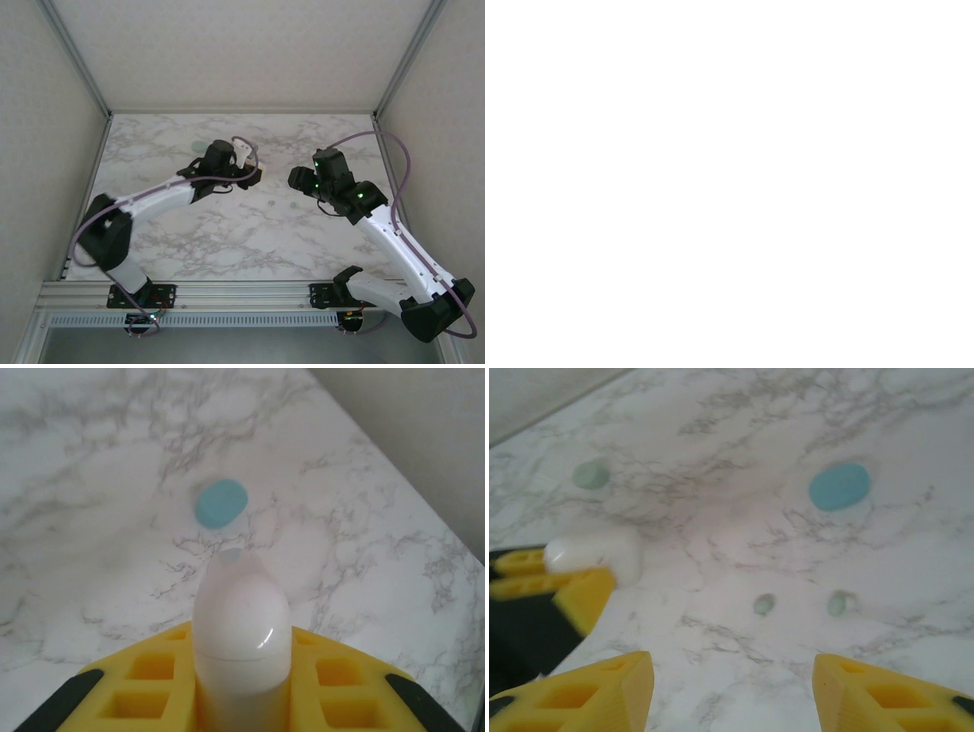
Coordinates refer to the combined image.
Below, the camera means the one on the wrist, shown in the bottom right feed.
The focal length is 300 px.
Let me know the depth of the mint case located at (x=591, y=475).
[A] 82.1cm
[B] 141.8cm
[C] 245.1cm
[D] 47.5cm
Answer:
[D] 47.5cm
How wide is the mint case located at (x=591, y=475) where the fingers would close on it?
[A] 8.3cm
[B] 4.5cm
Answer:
[B] 4.5cm
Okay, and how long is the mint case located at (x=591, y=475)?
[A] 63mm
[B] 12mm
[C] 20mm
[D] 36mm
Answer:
[A] 63mm
